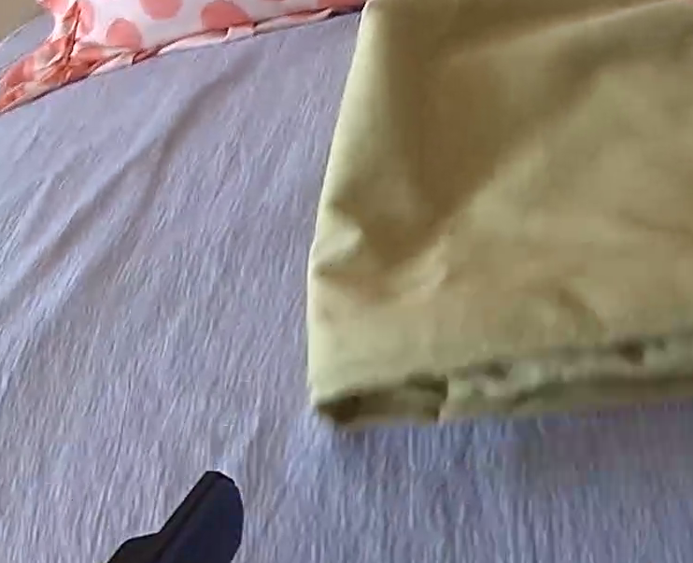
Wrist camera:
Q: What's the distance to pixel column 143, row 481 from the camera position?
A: Maybe 14.8 centimeters.
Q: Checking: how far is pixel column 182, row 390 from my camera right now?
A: Roughly 16.6 centimeters from the viewpoint.
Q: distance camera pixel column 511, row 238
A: About 16.2 centimeters from the camera.
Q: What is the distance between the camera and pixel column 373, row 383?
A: 13.1 centimeters or so.
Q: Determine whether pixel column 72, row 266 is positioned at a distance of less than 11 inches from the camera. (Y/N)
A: Y
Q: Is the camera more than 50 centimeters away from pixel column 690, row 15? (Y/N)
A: N
